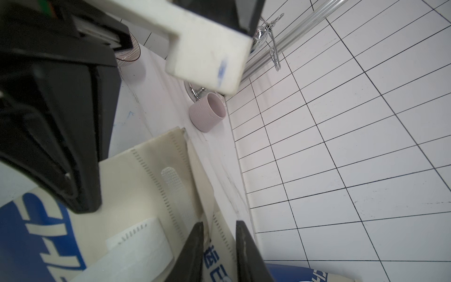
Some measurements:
Q1. Tell me the sideways offset of the mug relative to the end effector.
A1. 40 mm to the left

Q2. How far does the hand have to reach forward to get level with the mug?
A2. 407 mm

